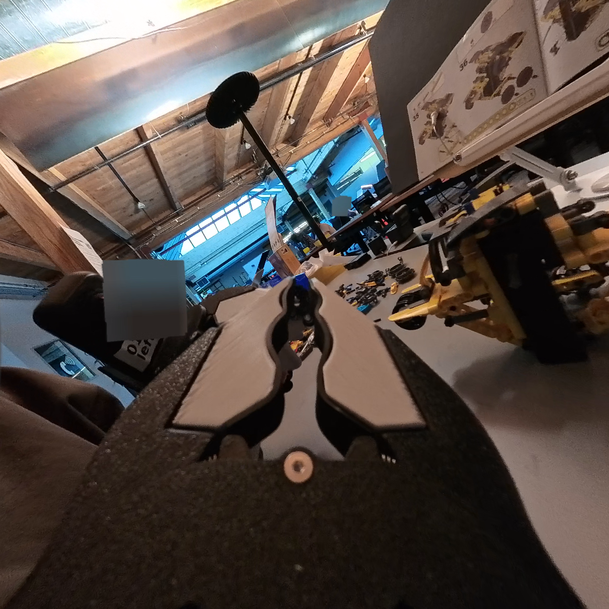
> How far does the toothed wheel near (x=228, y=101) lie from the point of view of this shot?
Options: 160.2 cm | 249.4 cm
160.2 cm
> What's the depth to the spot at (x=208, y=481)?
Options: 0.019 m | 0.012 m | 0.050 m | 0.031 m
0.050 m
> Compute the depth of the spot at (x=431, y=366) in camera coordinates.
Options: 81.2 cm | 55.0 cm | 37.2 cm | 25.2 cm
25.2 cm
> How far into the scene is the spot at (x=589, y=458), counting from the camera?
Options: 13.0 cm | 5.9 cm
13.0 cm
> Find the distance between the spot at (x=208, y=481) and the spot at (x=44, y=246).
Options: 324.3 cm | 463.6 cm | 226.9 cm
226.9 cm
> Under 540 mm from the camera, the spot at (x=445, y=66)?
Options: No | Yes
Yes
